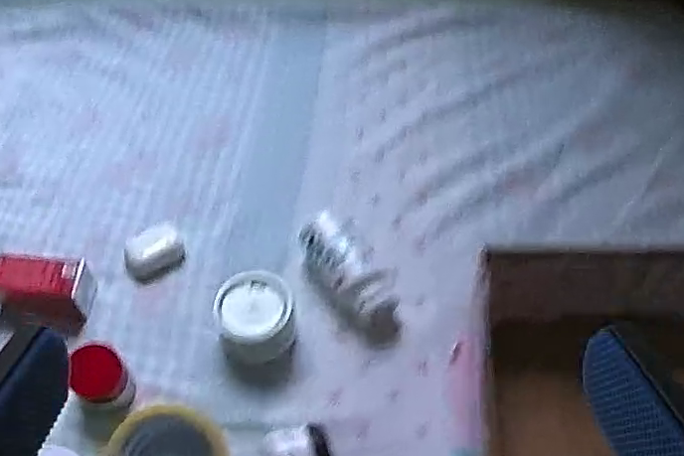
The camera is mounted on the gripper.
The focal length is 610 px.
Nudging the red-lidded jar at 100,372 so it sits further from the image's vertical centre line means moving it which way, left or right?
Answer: left
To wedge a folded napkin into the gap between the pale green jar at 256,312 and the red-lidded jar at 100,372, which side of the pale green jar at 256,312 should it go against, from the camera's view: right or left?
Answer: left
